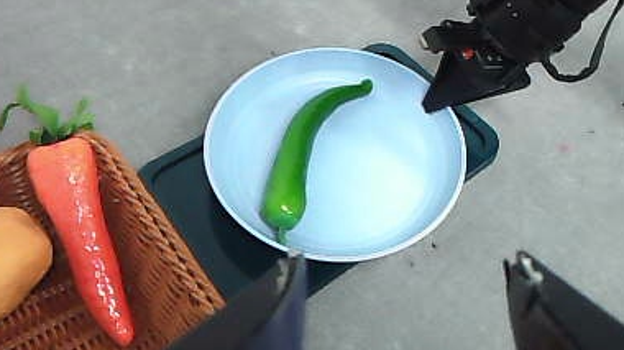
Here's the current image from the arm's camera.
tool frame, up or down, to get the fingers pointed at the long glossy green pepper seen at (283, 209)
Down

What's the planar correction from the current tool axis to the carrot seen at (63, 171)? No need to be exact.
Left by 22 cm and down by 12 cm

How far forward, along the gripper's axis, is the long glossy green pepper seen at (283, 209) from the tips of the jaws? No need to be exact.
Approx. 37 cm

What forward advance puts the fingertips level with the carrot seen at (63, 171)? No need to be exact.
Approx. 33 cm

